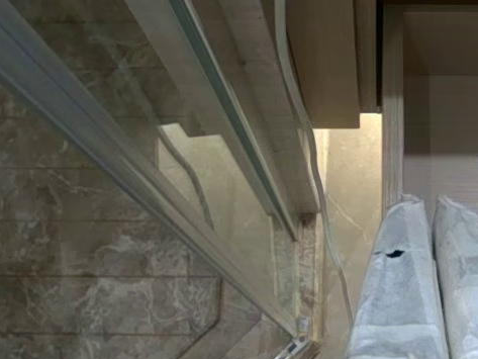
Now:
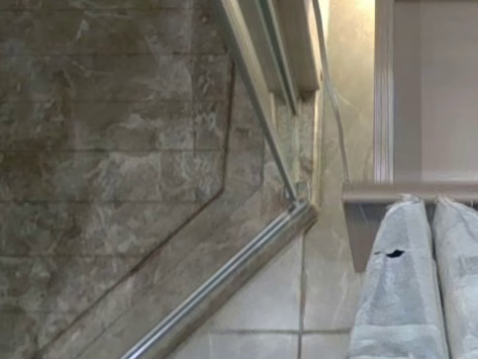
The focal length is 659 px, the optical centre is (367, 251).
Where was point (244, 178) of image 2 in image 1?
[240, 306]
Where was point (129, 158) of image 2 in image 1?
[119, 284]
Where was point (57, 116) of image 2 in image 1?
[42, 237]
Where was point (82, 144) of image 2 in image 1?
[69, 268]
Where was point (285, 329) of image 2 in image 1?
out of view
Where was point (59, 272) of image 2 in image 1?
out of view
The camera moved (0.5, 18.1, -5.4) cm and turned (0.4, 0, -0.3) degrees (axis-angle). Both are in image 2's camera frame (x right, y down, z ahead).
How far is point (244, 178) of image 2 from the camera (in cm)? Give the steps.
Match in image 1: (240, 306)
Lens distortion: small
Corrected for the turn = (240, 306) rotated by (-0.4, 0, 0.3) degrees = (240, 310)
Parallax in y = 310 - 178 = 132 px
Pixels from centre = 310 - 251 = 59 px
Depth = (focal length * move down - pixels from centre * move ahead) / parallax = (659 * 18.1 - 59 * (-5.4)) / 132 = (11927.9 - (-318.6)) / 132 = 12246.5 / 132 = 92.8 cm
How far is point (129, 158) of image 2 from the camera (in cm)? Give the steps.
Match in image 1: (119, 284)
Lens distortion: small
Corrected for the turn = (119, 284) rotated by (-0.4, 0, 0.3) degrees = (119, 287)
Parallax in y = 287 - 158 = 129 px
Pixels from centre = 287 - 251 = 36 px
Depth = (focal length * move down - pixels from centre * move ahead) / parallax = (659 * 18.1 - 36 * (-5.4)) / 129 = (11927.9 - (-194.4)) / 129 = 12122.3 / 129 = 94.0 cm
